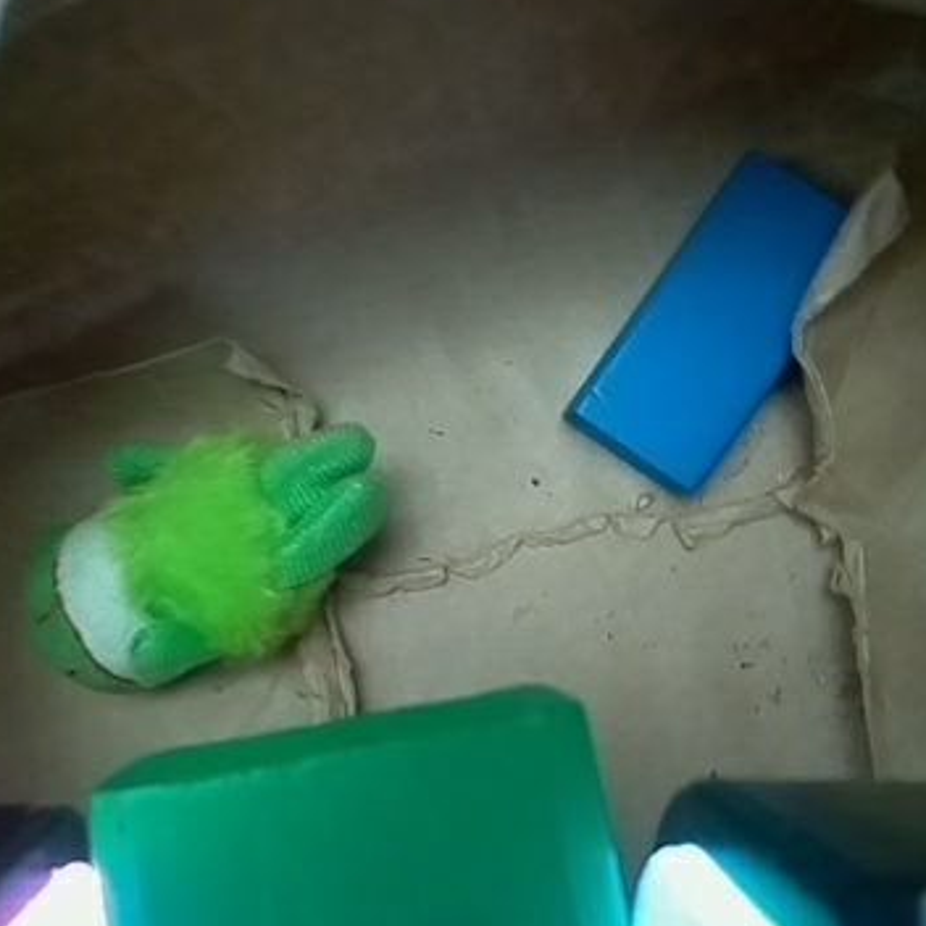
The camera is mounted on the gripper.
Query: Suppose the image were accidentally flipped horizontally. Would the blue block seen at (714, 319) then show up to the right or left of the plush toy? Format: JSON
Result: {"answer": "left"}
Query: Working leftmost-first in the camera view, which should be grasped before the other, the plush toy or the blue block seen at (714, 319)? Format: JSON
Result: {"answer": "the plush toy"}
Query: Which of the blue block seen at (714, 319) or the plush toy has the larger y coordinate if y increases upward in the image? Format: JSON
Result: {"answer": "the blue block"}
